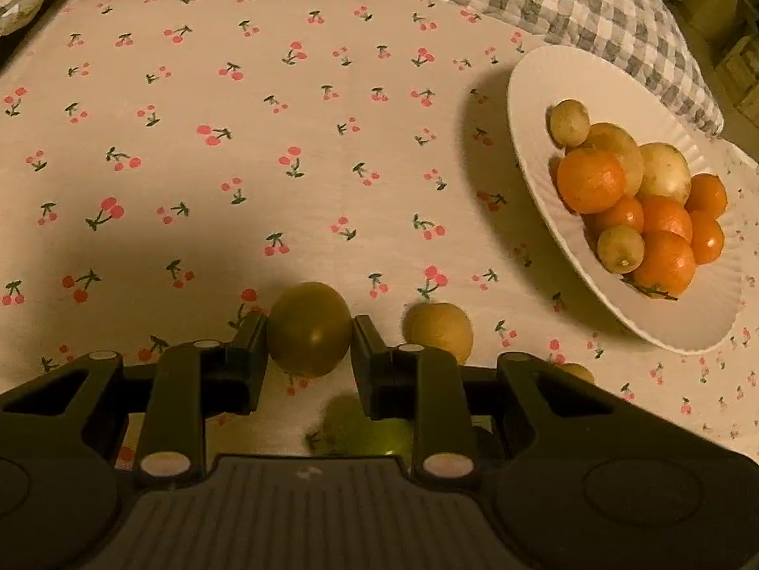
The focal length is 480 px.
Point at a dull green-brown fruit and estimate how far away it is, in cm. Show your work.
Pixel: (309, 319)
Edge pixels: (308, 282), (308, 377)
Apparent size = 377 - 282 = 95 px
True size ≈ 3.1 cm
Depth = focal length · true size / apparent size = 480 · 3.1 / 95 = 15.7 cm
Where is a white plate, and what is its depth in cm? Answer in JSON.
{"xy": [695, 321], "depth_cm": 20.2}
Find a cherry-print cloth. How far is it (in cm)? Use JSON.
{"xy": [206, 135], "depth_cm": 23.5}
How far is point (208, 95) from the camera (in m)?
0.25
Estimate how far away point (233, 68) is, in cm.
26.1
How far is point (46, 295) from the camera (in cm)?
17.8
